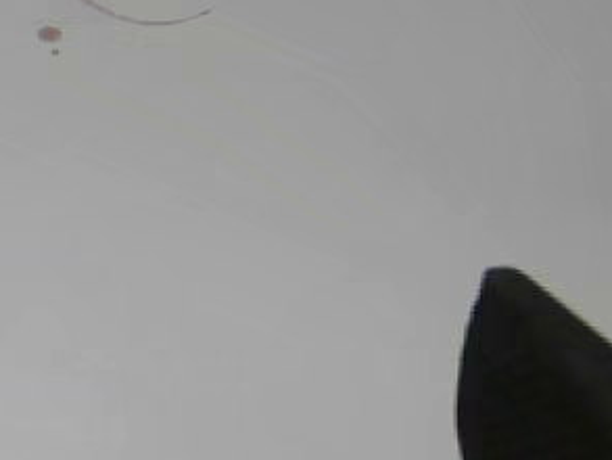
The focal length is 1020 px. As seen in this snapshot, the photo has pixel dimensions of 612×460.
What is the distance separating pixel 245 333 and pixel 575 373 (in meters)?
0.269

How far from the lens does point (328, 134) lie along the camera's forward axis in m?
0.416

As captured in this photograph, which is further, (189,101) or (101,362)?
(189,101)

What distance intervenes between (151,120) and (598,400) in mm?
331

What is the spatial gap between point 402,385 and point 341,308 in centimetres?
3.4

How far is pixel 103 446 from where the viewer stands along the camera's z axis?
334 mm

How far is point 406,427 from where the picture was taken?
13.90 inches

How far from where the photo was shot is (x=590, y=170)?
0.424 m

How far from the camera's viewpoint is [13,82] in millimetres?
408

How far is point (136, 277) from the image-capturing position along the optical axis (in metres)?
0.368

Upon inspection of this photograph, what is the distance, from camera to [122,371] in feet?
1.142

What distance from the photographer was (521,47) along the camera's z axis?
458mm

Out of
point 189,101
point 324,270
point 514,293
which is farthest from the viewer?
point 189,101

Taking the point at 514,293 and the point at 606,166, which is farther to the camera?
the point at 606,166

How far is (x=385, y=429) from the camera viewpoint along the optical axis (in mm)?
352

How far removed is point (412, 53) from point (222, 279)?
0.470ft

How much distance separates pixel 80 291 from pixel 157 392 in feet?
0.153

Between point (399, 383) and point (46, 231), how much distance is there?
5.42 inches

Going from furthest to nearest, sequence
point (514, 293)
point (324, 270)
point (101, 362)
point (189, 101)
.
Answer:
point (189, 101), point (324, 270), point (101, 362), point (514, 293)

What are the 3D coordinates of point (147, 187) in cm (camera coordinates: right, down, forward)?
(-6.1, -1.6, 39.0)

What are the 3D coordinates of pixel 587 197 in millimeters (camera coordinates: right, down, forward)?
(111, -13, 417)

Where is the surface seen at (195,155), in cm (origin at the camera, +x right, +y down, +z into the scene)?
(-4.4, -2.9, 40.1)

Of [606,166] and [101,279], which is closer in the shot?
[101,279]
